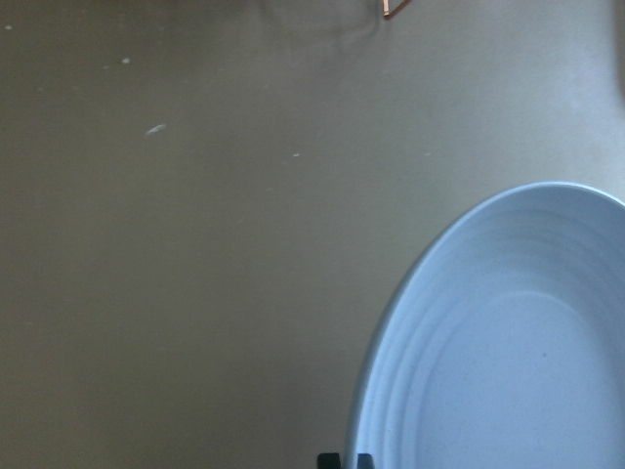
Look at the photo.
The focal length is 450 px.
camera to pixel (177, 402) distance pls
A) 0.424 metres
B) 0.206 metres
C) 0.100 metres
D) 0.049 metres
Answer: B
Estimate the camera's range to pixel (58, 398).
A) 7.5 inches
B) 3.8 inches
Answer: A
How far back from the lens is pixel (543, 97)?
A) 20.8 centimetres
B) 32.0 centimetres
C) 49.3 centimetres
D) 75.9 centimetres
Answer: B
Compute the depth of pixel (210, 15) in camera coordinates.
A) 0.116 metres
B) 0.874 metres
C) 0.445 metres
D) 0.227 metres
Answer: D
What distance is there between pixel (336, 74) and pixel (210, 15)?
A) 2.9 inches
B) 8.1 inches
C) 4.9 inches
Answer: A
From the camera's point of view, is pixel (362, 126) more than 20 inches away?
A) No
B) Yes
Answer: A
